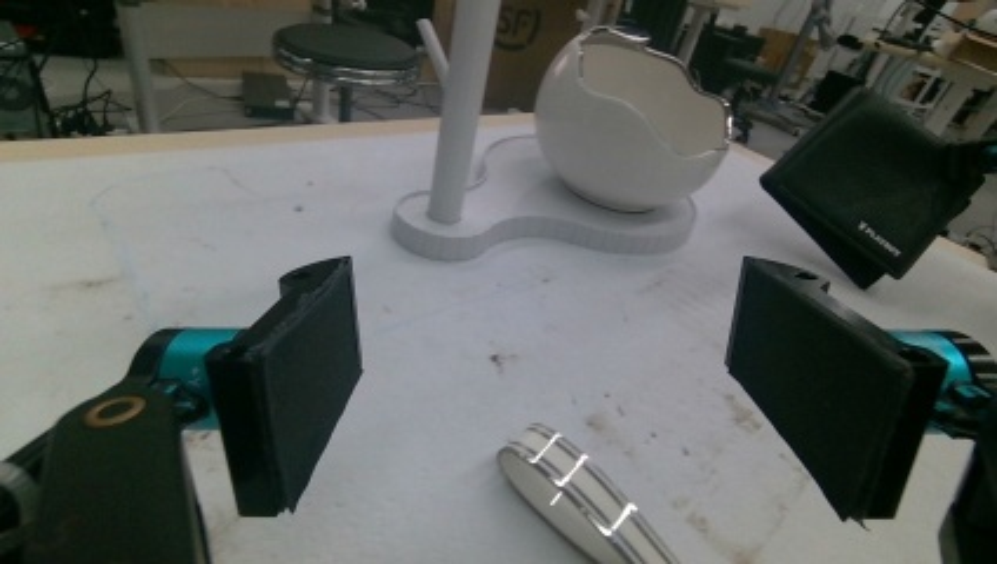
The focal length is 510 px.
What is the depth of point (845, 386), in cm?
7.4
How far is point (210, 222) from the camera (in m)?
0.272
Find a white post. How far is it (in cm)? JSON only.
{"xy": [464, 106], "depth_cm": 26.2}
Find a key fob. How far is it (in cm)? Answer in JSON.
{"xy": [581, 499], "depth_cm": 16.1}
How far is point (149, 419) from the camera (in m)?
0.060
